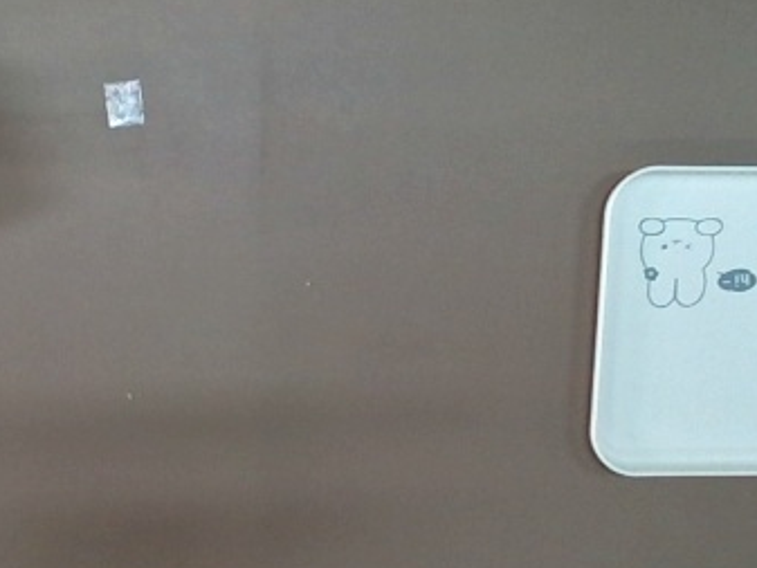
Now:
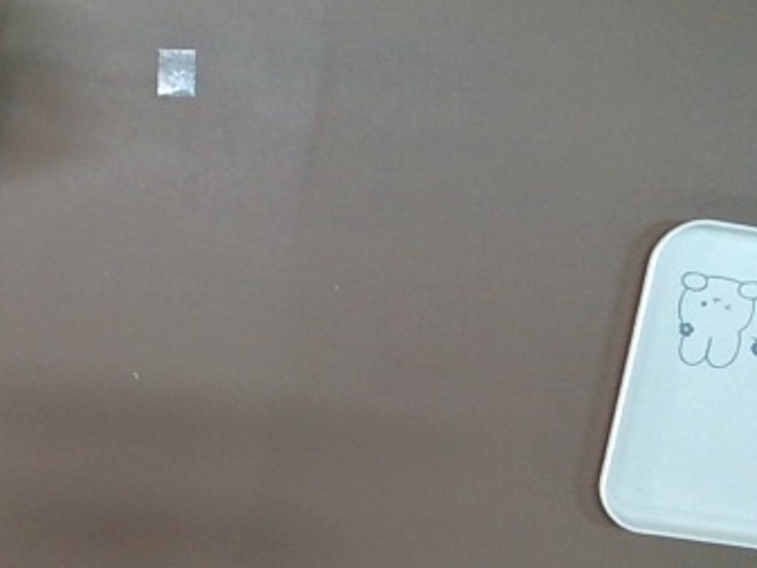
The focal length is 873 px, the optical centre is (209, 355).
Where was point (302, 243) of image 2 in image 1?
[267, 247]
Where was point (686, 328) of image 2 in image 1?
[651, 273]
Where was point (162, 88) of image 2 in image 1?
[113, 120]
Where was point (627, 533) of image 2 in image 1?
[624, 478]
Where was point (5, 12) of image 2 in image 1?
out of view
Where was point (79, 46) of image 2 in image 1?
[28, 92]
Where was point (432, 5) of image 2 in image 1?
[357, 2]
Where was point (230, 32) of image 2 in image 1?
[168, 58]
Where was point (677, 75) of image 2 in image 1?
[603, 32]
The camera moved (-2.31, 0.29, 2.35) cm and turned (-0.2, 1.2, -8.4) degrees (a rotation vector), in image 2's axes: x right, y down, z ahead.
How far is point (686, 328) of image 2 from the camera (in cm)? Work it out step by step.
In image 1: (651, 273)
Lens distortion: small
Without the rotation = (651, 273) rotated by (0.2, -1.2, 8.4) degrees = (636, 334)
Parallax in x = 636 − 686 = -50 px
Pixels from centre = 636 − 209 = 427 px
Depth = (focal length × move right − pixels from centre × move ahead) ÷ parallax = (873 × (-2.31) − 427 × 2.35) ÷ (-50) = (-2016.63 − 1003.45) ÷ (-50) = -3020.08 ÷ (-50) = 60.4 cm
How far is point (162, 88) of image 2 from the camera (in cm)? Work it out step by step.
In image 1: (113, 120)
Lens distortion: small
Without the rotation = (113, 120) rotated by (0.2, -1.2, 8.4) degrees = (130, 103)
Parallax in x = 130 − 162 = -32 px
Pixels from centre = 130 − 209 = -79 px
Depth = (focal length × move right − pixels from centre × move ahead) ÷ parallax = (873 × (-2.31) − (-79) × 2.35) ÷ (-32) = (-2016.63 − (-185.65)) ÷ (-32) = -1830.98 ÷ (-32) = 57.2 cm
